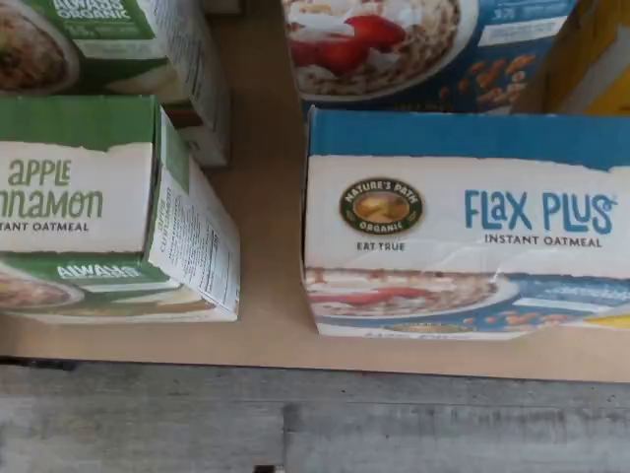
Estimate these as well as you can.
which farther the point at [20, 93] or the point at [214, 112]	the point at [214, 112]
farther from viewpoint the point at [419, 48] vs the point at [539, 214]	the point at [419, 48]
measured depth of the point at [600, 35]	34.5 cm
